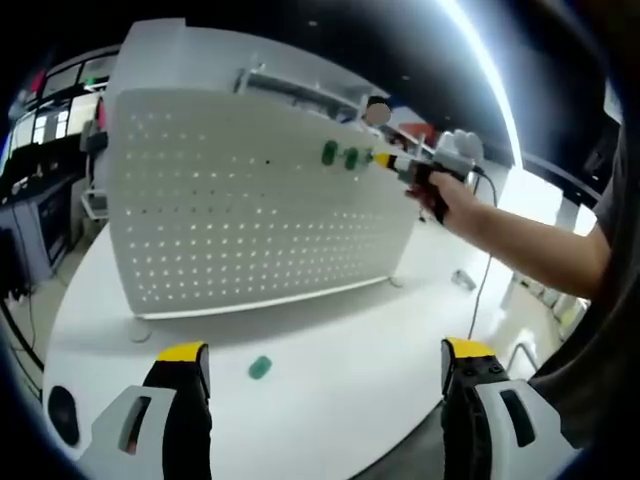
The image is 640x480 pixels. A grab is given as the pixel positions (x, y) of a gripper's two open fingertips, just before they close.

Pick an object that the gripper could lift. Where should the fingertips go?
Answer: [[250, 360], [272, 374]]

